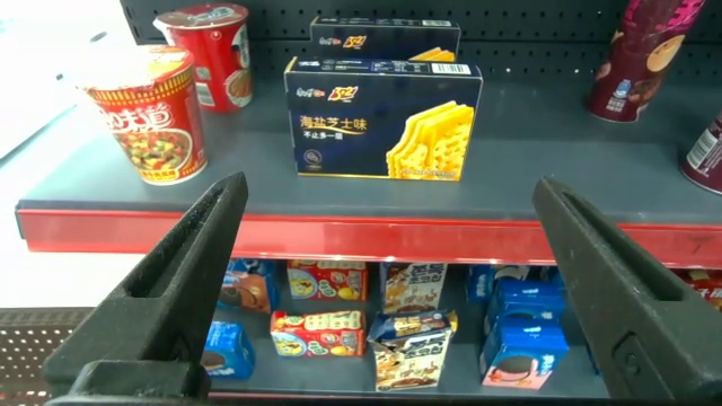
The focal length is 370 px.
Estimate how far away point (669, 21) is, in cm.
36.7
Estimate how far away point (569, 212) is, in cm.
10.4
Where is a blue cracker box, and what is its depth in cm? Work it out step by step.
Location: (384, 118)
Edge pixels: (289, 115), (473, 123)
Apparent size = sqrt((473 - 289)^2 + (123 - 115)^2) = 184 px
Real size: about 15.3 cm
Depth = focal length * real size / apparent size = 370 * 15.3 / 184 = 30.8 cm
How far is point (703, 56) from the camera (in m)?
0.51
